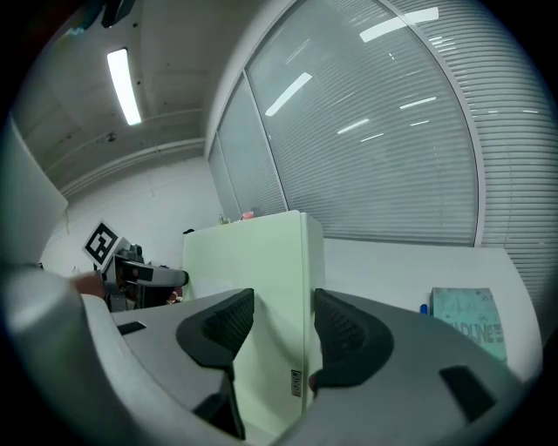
[request] Say the depth of the spot at pixel (201, 123). I need it in m.
[reply] About 2.195 m.
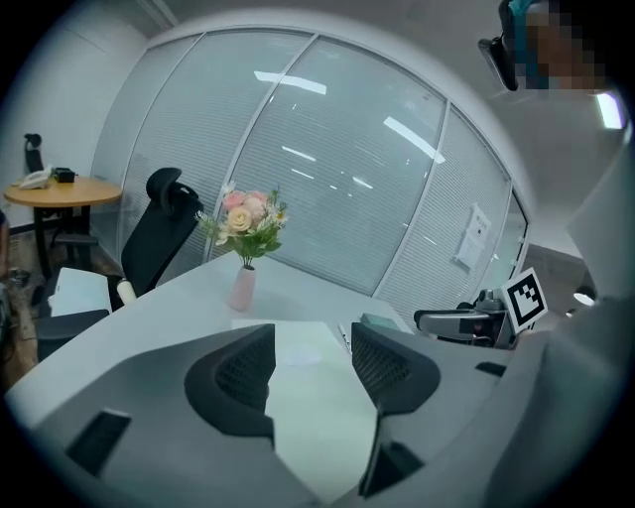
[request] Say the depth of the spot at pixel (344, 196). I need it in m.
[reply] About 0.824 m.
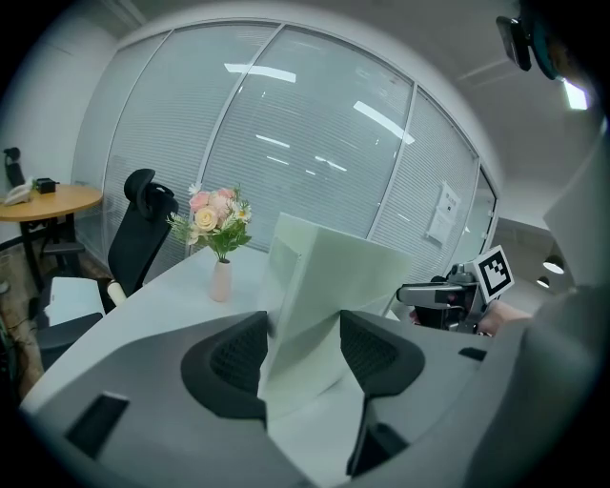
[request] Say the depth of the spot at pixel (312, 341). I need it in m.
[reply] About 0.095 m.
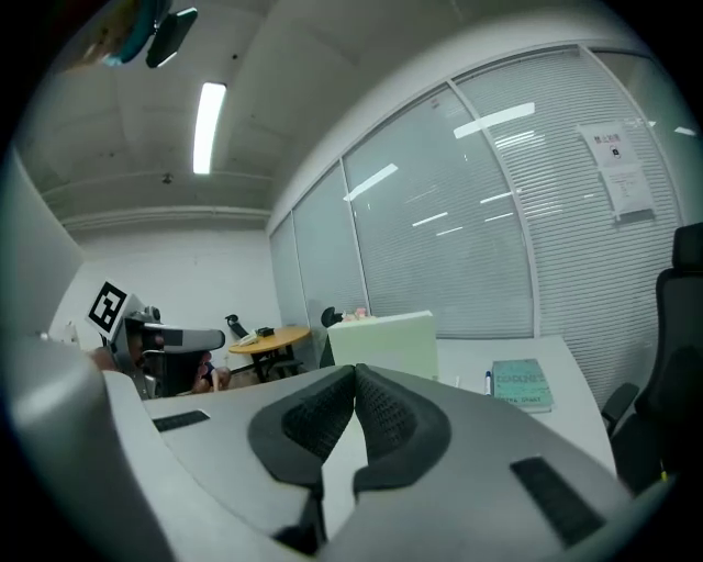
[request] Say the depth of the spot at pixel (266, 152). I need it in m.
[reply] About 2.291 m.
